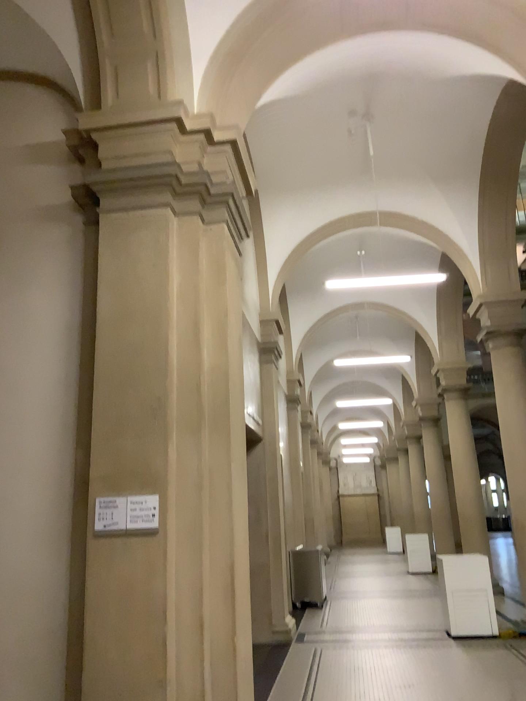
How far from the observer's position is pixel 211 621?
383 cm

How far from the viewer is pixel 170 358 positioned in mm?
4117

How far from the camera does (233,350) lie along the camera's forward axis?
4.68 meters

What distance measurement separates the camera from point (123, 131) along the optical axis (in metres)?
4.61

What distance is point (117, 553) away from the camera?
3762mm

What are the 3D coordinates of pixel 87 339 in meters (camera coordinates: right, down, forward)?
(-1.35, -0.07, 4.50)

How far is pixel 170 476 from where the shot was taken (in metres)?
3.89

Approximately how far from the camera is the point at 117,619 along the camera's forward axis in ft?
12.0

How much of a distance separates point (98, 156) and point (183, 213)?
0.84m

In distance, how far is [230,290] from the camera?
4.81 meters

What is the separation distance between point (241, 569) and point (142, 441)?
1.12m

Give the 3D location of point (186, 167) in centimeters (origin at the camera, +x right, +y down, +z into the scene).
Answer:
(-61, -143, 460)

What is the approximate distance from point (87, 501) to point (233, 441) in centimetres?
111

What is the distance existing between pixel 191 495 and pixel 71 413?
1154 mm

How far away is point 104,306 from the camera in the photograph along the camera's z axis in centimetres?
425

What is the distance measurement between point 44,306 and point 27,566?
6.34 feet

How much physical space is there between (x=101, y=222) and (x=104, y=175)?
37 cm

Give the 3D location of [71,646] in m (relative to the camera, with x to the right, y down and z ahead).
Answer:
(-1.22, 1.89, 3.72)
